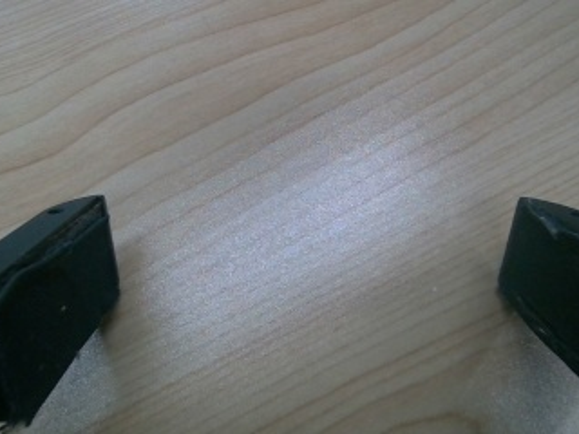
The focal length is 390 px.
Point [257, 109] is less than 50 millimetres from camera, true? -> No.
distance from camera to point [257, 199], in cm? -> 10.6 centimetres.
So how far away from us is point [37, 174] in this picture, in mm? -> 106 millimetres.
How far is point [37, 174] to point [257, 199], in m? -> 0.061 metres.
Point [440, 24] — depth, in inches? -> 5.2 inches.
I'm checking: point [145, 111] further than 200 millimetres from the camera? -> No.
